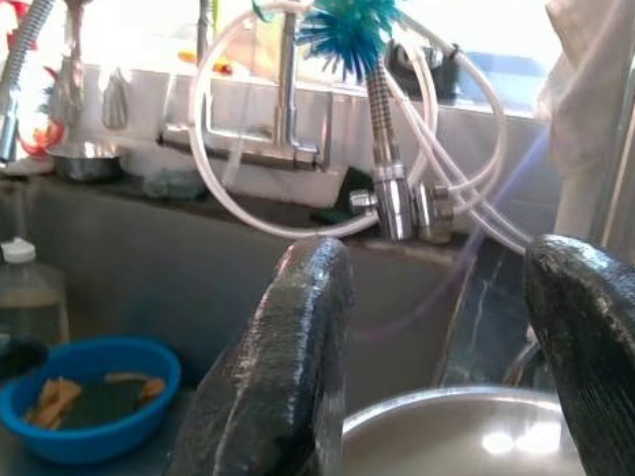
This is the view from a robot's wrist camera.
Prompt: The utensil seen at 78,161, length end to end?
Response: About 74 mm.

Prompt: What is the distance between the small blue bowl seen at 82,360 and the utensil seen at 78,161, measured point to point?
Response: Approximately 227 mm.

